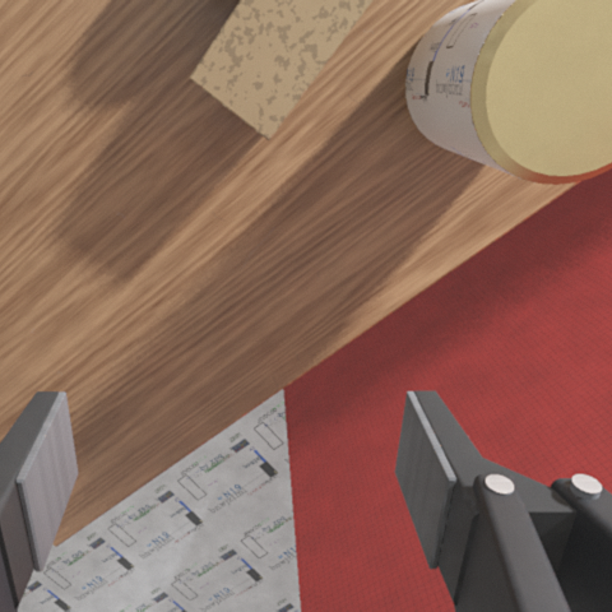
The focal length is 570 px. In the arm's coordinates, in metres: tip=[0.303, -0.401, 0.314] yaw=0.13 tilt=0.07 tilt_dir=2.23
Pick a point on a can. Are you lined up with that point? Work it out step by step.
Can: at (537, 86)
Going straight down, the gripper lands at: (249, 217)
Gap right in the image ≈ 0.104 m
Gap up in the image ≈ 0.074 m
Image right, in the arm's axes = (cos(yaw), sin(yaw)) = (cos(0.13), sin(0.13)) = (0.992, 0.130)
Image up, in the arm's axes = (-sin(yaw), cos(yaw)) = (-0.130, 0.992)
Move = gap right × image right + gap up × image up = 0.104 × (0.992, 0.130) + 0.074 × (-0.130, 0.992) = (0.094, 0.087) m
Target = tip + move = (0.303, -0.401) + (0.094, 0.087) = (0.397, -0.314) m
Length of the move = √(0.094² + 0.087²) = 0.128 m
Lined up (within 0.02 m)? 0.128 ≥ 0.02, so no
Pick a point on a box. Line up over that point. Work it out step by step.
Box: at (273, 55)
Going straight down, the gripper lands at: (249, 217)
Gap right in the image ≈ 0.011 m
Gap up in the image ≈ 0.086 m
Image right, in the arm's axes = (cos(yaw), sin(yaw)) = (cos(0.13), sin(0.13)) = (0.992, 0.130)
Image up, in the arm's axes = (-sin(yaw), cos(yaw)) = (-0.130, 0.992)
Move = gap right × image right + gap up × image up = 0.011 × (0.992, 0.130) + 0.086 × (-0.130, 0.992) = (0.000, 0.087) m
Target = tip + move = (0.303, -0.401) + (0.000, 0.087) = (0.303, -0.314) m
Length of the move = √(0.000² + 0.087²) = 0.087 m
Lined up before moving (within 0.02 m)? 0.087 ≥ 0.02, so no
